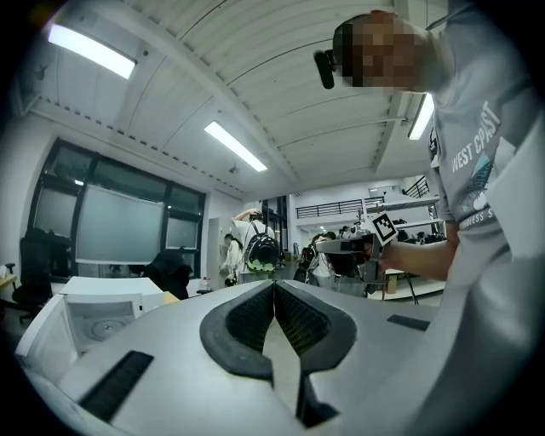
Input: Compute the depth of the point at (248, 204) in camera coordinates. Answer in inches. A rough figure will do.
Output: It's roughly 169 inches from the lens.
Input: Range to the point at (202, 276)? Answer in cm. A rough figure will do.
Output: The point at (202, 276) sits about 272 centimeters away.
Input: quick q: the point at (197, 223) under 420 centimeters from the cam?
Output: yes
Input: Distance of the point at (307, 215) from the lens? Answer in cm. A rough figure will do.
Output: It's roughly 683 centimeters from the lens.
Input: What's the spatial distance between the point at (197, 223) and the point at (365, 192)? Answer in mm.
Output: My estimate is 7885 millimeters.
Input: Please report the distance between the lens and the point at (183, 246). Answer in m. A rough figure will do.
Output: Approximately 2.56 meters.
